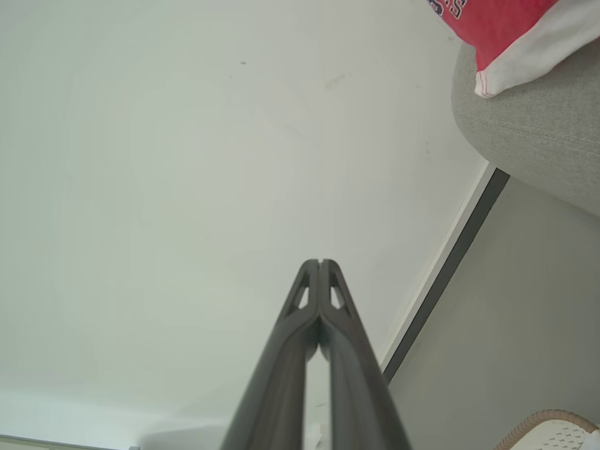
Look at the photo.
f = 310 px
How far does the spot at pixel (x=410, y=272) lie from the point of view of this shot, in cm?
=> 73.6cm
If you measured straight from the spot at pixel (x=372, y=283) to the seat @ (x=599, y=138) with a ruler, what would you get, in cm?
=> 61.0cm
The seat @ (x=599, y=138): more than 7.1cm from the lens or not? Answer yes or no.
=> yes
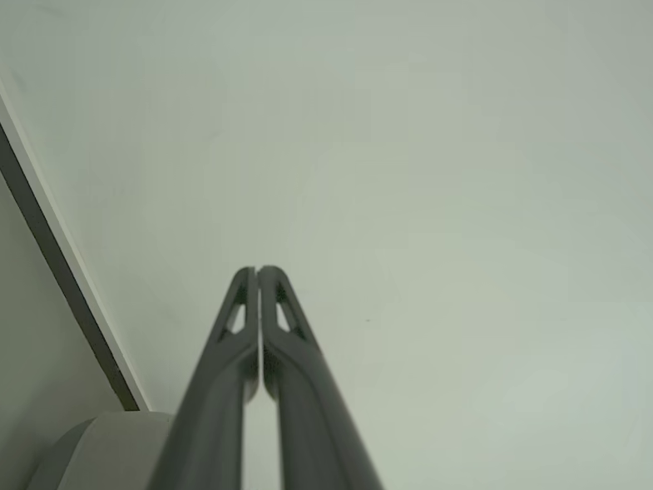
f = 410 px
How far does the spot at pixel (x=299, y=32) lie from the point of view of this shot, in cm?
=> 54.4cm
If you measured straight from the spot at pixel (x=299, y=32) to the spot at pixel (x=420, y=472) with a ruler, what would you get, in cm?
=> 106.2cm
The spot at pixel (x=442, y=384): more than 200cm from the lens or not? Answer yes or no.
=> no
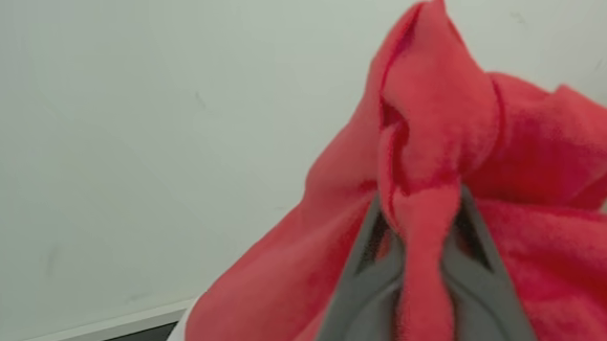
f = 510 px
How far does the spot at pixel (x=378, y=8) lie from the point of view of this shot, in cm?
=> 60.5cm
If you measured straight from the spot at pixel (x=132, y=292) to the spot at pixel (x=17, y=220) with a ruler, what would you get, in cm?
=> 17.1cm
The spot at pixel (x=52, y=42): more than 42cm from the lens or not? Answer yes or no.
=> yes
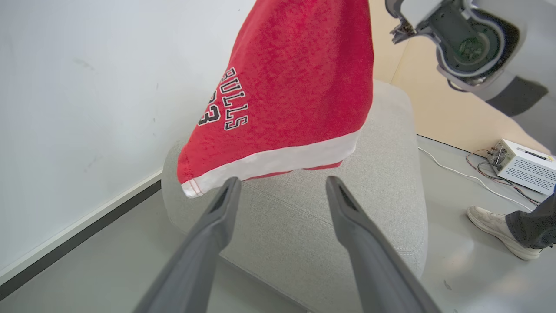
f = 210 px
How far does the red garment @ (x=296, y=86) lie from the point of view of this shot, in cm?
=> 20.4cm
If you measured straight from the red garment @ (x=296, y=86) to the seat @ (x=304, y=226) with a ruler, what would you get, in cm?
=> 23.4cm
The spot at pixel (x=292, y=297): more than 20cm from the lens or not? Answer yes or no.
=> yes
